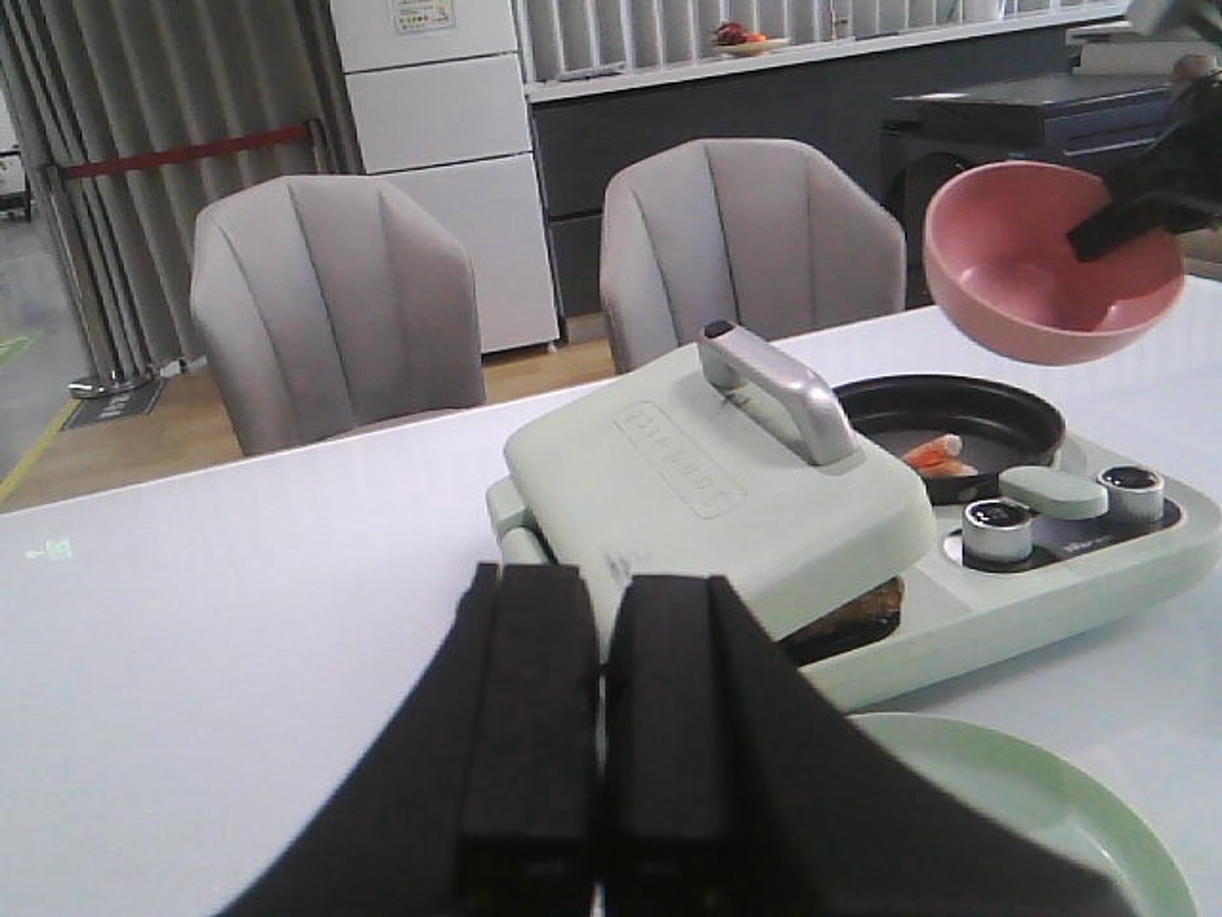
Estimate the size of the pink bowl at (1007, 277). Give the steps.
True size: about 12.6 cm
Opposite edges: (944, 187), (1136, 338)
Apparent size = sqrt((1136 - 944)^2 + (338 - 187)^2) = 244 px
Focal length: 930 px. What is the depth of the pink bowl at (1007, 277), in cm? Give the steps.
Depth = focal length * true size / apparent size = 930 * 12.6 / 244 = 48.0 cm
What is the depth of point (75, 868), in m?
0.444
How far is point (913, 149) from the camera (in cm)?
238.7
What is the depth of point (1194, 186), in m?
0.455
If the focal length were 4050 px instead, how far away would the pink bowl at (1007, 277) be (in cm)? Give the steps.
Depth = focal length * true size / apparent size = 4050 * 12.6 / 244 = 209.1 cm
